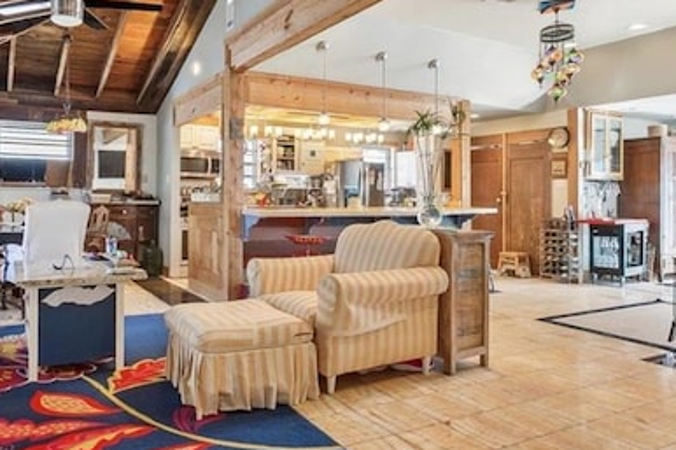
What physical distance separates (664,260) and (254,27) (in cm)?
742

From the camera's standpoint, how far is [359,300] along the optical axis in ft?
10.3

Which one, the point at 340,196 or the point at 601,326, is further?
the point at 340,196

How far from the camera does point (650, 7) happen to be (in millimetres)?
5708

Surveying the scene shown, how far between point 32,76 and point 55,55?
2.38ft

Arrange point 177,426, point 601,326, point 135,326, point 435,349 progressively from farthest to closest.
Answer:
point 601,326
point 135,326
point 435,349
point 177,426

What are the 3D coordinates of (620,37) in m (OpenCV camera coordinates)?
(3.44, -2.36, 6.99)

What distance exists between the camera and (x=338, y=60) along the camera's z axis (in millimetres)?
6338

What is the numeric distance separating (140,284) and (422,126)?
4.57 meters

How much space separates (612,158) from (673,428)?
21.4 feet

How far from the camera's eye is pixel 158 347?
3939 mm

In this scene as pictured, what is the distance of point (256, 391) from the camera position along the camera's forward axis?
288 centimetres

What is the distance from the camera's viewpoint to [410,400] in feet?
10.6

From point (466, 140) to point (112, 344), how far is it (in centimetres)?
630

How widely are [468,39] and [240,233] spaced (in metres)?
3.91

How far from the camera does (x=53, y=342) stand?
311 cm

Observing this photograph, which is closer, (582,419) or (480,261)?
(582,419)

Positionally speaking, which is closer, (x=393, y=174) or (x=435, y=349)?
(x=435, y=349)

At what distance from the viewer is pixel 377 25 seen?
591cm

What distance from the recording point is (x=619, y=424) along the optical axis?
3073 mm

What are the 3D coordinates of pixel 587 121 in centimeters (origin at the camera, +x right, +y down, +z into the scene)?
(362, -156, 832)

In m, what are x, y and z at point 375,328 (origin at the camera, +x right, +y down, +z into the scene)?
(0.21, 0.64, 3.31)

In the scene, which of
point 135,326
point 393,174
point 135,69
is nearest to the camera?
point 135,326
